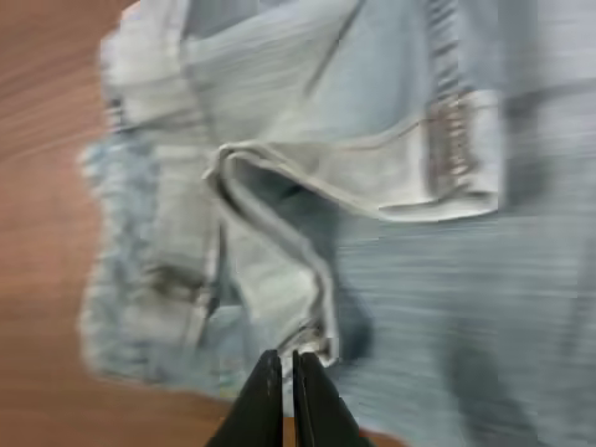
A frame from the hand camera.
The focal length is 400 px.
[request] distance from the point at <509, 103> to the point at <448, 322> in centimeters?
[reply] 7.8 cm
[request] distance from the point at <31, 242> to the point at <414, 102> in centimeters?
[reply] 28.0 cm
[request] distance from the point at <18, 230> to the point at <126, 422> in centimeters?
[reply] 15.9 cm
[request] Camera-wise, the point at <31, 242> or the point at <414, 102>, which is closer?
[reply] the point at <414, 102>
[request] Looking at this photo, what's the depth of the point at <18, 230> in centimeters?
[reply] 29.1 cm
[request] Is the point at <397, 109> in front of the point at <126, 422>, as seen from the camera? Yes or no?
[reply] yes
